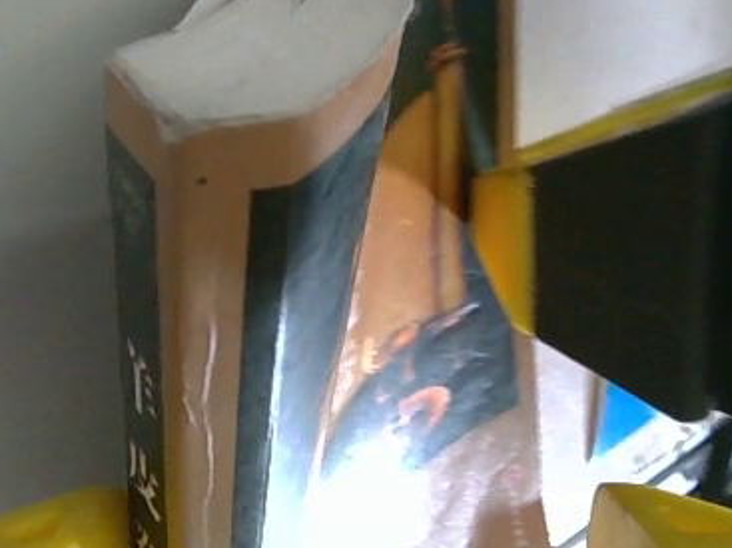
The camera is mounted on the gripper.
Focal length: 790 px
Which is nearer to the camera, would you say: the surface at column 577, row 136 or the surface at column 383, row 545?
the surface at column 577, row 136
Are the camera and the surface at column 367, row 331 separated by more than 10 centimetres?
yep
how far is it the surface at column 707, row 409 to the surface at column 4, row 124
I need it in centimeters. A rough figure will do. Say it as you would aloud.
thirteen centimetres
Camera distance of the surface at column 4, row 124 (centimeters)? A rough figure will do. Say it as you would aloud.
twelve centimetres
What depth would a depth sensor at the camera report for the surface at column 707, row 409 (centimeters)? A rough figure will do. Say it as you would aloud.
fifteen centimetres
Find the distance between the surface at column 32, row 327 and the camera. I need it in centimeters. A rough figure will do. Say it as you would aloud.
fourteen centimetres
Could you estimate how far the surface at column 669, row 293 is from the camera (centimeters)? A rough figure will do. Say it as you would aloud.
fourteen centimetres
